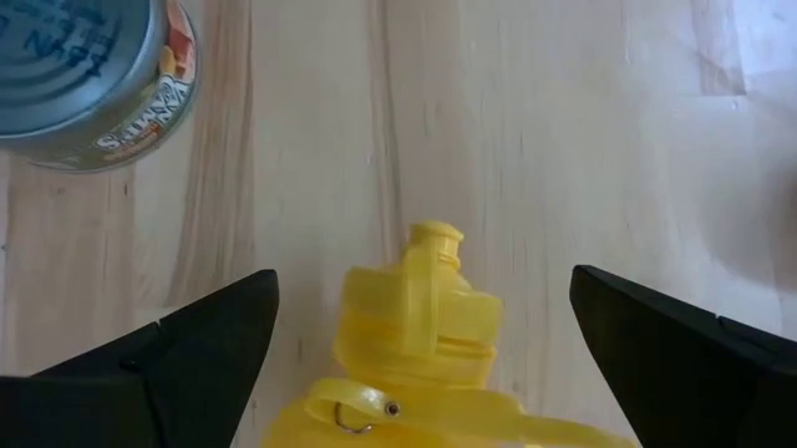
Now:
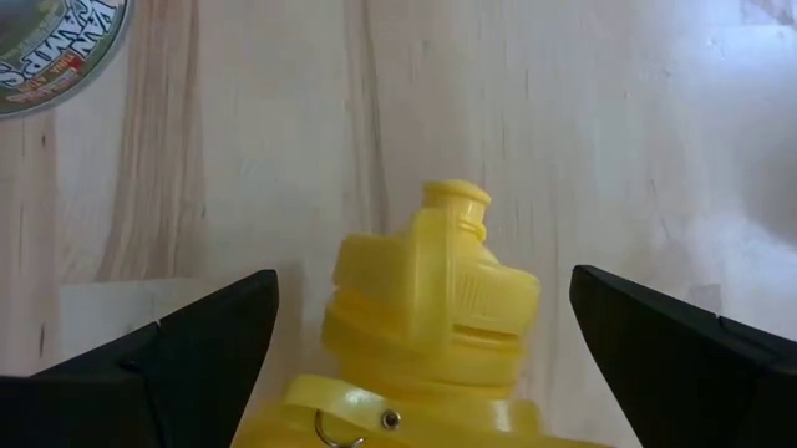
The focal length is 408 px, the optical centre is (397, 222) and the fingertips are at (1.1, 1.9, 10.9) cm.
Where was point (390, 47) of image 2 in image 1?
[408, 110]
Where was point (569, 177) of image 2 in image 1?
[557, 215]
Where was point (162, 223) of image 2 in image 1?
[219, 256]
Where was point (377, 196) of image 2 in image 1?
[396, 229]
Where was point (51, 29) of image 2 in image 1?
[146, 107]
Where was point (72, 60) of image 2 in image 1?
[155, 127]
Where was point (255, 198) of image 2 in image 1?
[295, 234]
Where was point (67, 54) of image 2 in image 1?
[153, 123]
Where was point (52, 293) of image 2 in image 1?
[129, 311]
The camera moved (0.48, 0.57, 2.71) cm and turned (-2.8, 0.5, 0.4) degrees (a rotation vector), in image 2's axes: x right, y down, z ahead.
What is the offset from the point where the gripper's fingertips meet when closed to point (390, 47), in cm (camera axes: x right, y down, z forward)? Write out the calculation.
In image 1: (408, 110)
Lens distortion: small
Corrected for the turn = (408, 110) rotated by (2.8, -0.5, -0.4) degrees = (404, 88)
Disparity in y = 88 - 47 = 41 px
Pixels from centre = 88 - 222 = -134 px
Depth = (focal length * move down - pixels from centre * move ahead) / disparity = (408 * 0.57 - (-134) * 2.71) / 41 = (232.56 - (-363.14)) / 41 = 595.7 / 41 = 14.5 cm
Right of the camera = (x - centre x) * depth / focal length = (390 - 397) * 14.5 / 408 = -0.2 cm
Down from the camera = (y - centre y) * depth / focal length = (47 - 222) * 14.5 / 408 = -6.2 cm
Offset = (right, down, depth) - fingertips = (-0.2, -6.2, 14.5) - (1.1, 1.9, 10.9) = (-1.3, -8.1, 3.6) cm
Would the fingertips close on that exact spot? no
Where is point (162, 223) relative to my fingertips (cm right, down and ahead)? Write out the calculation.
In image 1: (219, 256)
Lens distortion: small
Corrected for the turn = (219, 256) rotated by (2.8, -0.5, -0.4) degrees = (215, 237)
Disparity in x = 215 - 162 = 53 px
Pixels from centre = 215 - 397 = -182 px
Depth = (focal length * move right - pixels from centre * move ahead) / disparity = (408 * 0.48 - (-182) * 2.71) / 53 = (195.84 - (-493.22)) / 53 = 689.06 / 53 = 13.0 cm
Right of the camera = (x - centre x) * depth / focal length = (162 - 397) * 13.0 / 408 = -7.5 cm
Down from the camera = (y - centre y) * depth / focal length = (223 - 222) * 13.0 / 408 = 0.0 cm
Offset = (right, down, depth) - fingertips = (-7.5, 0.0, 13.0) - (1.1, 1.9, 10.9) = (-8.6, -1.9, 2.1) cm
Would the fingertips close on that exact spot? no
